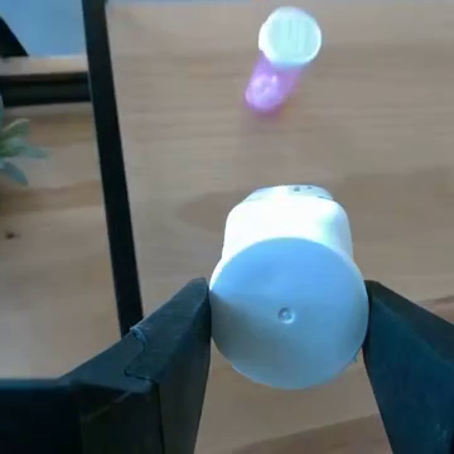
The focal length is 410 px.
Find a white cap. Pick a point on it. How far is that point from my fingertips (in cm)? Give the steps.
Where the fingertips would meet: pixel (292, 302), depth ≈ 11.0 cm
White cap: pixel (290, 37), depth ≈ 18.0 cm
Forward = object depth - fingertip depth = 18.0 - 11.0 = 7.0 cm
Right of the fingertips ≈ 0.6 cm
Down from the fingertips ≈ -10.5 cm
Straight-line distance = sqrt(forward^2 + right^2 + down^2) = sqrt(7.0^2 + 0.6^2 + (-10.5)^2) = 12.6 cm
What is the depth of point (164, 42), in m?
0.23
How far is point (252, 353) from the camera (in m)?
0.10
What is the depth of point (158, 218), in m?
0.22
